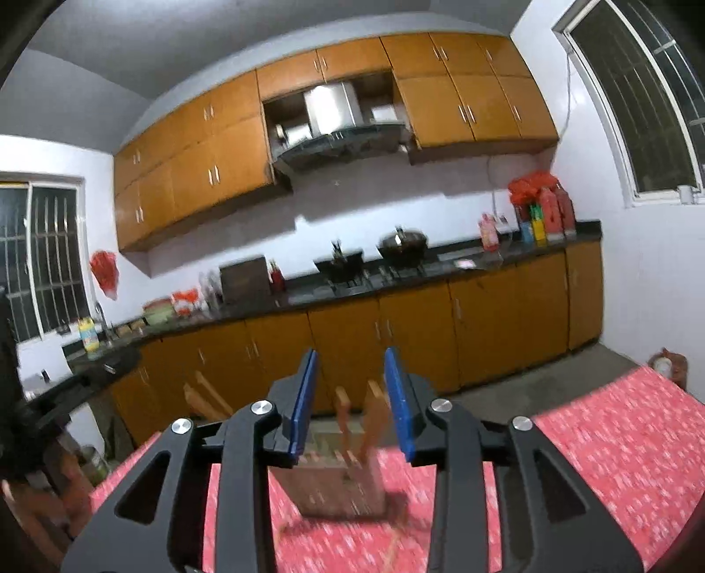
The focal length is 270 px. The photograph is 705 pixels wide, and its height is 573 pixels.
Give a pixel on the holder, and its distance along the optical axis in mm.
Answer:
(339,491), 259 mm

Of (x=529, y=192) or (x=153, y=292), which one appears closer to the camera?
(x=529, y=192)

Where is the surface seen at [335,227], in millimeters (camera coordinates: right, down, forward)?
(-113, -416, 1903)

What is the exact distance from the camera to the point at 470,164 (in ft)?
5.726

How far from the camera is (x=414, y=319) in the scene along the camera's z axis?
1374 mm

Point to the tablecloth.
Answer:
[617, 445]

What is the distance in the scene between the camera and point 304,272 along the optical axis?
1968mm

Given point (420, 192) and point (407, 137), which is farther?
point (420, 192)

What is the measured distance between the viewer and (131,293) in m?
1.856

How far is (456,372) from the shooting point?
55.32 inches

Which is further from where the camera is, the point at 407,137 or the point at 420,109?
the point at 407,137

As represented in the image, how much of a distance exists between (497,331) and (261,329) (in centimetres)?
131.6

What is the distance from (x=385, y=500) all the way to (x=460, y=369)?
1.242 metres

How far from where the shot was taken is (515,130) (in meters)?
1.337

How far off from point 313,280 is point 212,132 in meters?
1.330

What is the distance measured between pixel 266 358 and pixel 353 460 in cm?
135.0

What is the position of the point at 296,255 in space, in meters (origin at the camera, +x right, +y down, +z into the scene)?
(-0.403, -0.226, 1.956)

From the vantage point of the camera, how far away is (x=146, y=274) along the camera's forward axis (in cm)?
208.4

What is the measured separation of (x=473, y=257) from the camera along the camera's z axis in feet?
4.965
